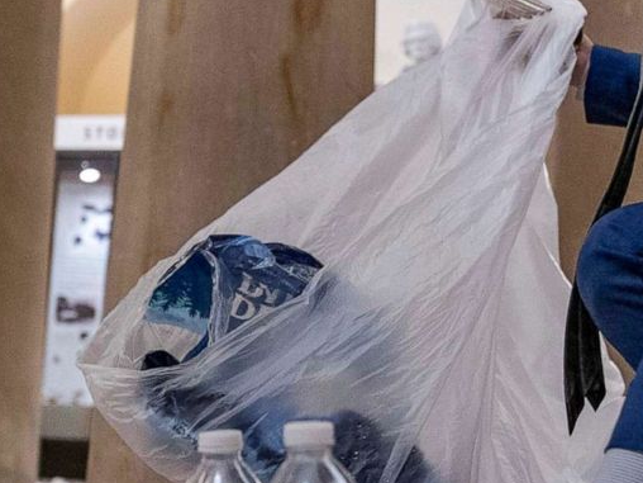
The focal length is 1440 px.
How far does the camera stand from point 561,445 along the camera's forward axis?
2049 mm

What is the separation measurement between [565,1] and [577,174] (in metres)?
2.03

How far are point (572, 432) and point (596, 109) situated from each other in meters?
0.51

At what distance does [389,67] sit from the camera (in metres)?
14.2

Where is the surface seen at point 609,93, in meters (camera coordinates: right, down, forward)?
(0.42, -0.22, 2.08)

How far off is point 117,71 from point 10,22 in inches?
285

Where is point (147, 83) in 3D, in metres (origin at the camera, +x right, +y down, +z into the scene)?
(-0.38, -0.35, 3.27)

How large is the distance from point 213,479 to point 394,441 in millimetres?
367

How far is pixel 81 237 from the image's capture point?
39.5 ft

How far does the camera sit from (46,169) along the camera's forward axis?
23.6 ft

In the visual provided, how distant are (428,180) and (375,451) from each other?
0.35 meters

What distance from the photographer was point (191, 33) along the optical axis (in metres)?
3.16

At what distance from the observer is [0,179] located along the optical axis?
6959 millimetres

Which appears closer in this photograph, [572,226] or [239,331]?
[239,331]

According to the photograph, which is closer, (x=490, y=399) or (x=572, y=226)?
(x=490, y=399)

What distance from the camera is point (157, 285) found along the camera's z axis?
6.03 feet

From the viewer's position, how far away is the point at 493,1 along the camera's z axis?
2.03 metres

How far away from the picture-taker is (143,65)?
330cm

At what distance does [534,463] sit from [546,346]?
0.18 m

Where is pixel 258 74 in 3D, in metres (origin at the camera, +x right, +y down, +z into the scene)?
(-0.13, -0.36, 3.11)
